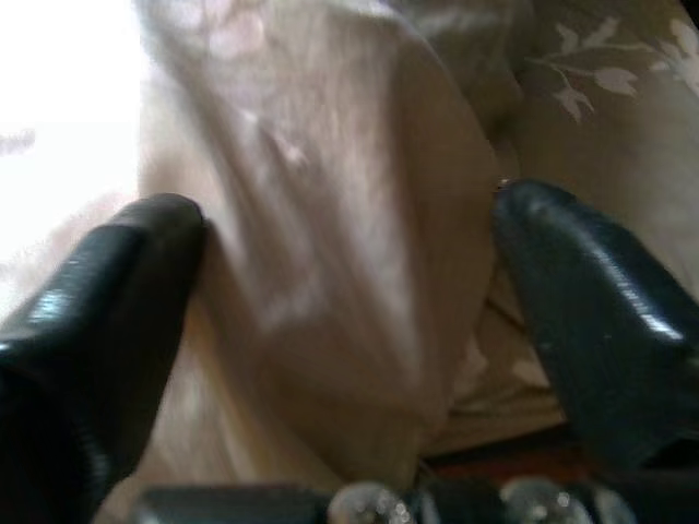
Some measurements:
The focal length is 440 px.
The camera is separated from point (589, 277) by 7 centimetres.
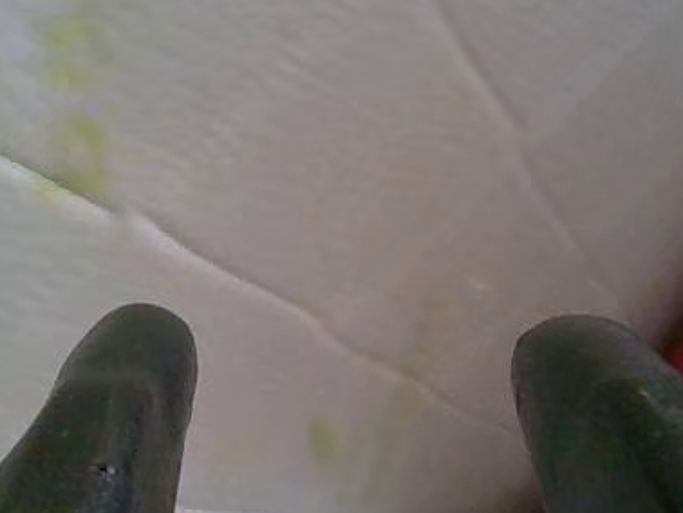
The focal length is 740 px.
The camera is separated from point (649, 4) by 26 centimetres.
